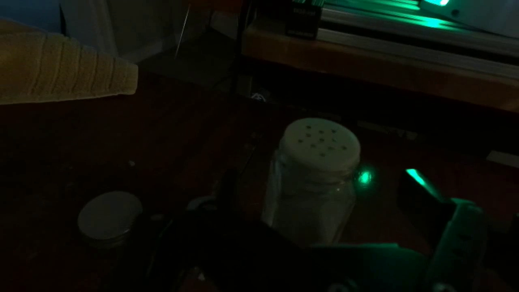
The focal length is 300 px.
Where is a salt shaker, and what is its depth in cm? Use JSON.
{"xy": [316, 182], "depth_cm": 14.4}
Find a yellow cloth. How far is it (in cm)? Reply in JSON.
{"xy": [65, 70], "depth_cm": 36.4}
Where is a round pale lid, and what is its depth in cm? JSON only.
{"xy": [110, 215], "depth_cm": 21.7}
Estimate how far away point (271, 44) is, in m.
0.361
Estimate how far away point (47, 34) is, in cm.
39.6
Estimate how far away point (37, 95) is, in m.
0.334
